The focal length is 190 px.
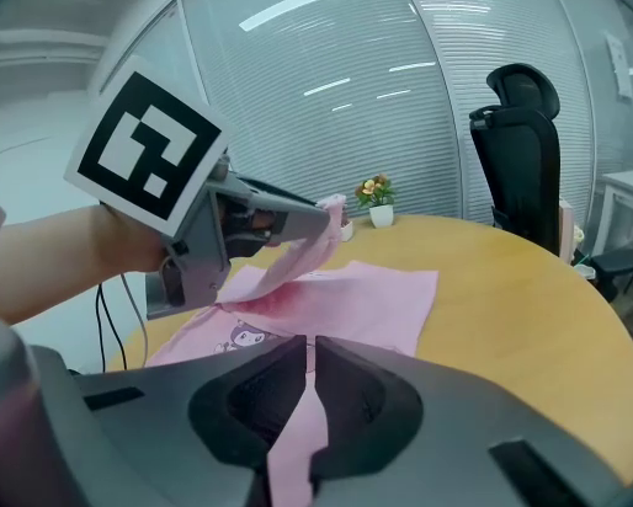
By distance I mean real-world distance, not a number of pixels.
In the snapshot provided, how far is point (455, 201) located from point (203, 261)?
1.02 metres

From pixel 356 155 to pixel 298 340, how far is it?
32.82 inches

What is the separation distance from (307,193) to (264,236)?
81.0cm

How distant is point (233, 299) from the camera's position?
35.6cm

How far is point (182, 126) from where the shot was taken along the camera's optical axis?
59 millimetres

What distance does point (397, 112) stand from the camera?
0.63 meters

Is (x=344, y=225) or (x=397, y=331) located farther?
(x=344, y=225)

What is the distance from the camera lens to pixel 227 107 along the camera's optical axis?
0.72 meters

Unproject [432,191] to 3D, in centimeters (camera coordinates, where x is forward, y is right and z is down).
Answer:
(75.9, 54.4, -28.6)

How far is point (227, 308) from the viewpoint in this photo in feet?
1.18

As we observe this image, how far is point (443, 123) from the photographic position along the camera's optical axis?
60.0cm

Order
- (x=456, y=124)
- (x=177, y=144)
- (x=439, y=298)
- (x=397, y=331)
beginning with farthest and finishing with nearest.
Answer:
(x=456, y=124)
(x=439, y=298)
(x=397, y=331)
(x=177, y=144)

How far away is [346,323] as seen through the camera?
257mm

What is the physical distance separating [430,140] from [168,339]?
1.11 metres

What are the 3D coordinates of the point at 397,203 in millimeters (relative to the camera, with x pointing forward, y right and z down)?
(826, 385, -235)

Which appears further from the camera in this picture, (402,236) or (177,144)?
(402,236)

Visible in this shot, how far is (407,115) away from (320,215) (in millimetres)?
810

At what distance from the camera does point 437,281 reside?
27.4 centimetres

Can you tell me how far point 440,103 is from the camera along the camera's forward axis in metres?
0.56

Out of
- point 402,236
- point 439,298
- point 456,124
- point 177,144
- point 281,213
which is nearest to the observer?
point 177,144

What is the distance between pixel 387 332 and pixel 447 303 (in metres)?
0.11

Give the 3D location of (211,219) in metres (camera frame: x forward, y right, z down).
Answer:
(0.090, -0.056, -0.018)

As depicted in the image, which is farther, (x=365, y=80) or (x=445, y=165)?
(x=445, y=165)
